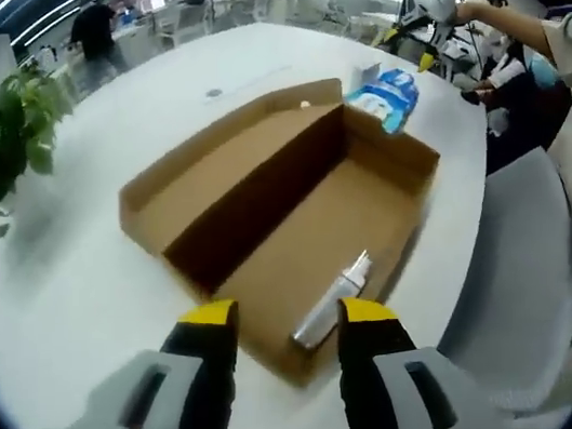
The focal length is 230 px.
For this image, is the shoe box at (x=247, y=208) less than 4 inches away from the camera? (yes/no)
no
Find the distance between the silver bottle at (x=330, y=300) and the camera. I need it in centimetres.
21
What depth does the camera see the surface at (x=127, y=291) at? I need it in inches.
9
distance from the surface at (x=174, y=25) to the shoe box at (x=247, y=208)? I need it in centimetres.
255
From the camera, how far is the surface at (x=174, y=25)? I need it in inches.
60
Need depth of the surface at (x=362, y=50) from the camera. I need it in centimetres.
67
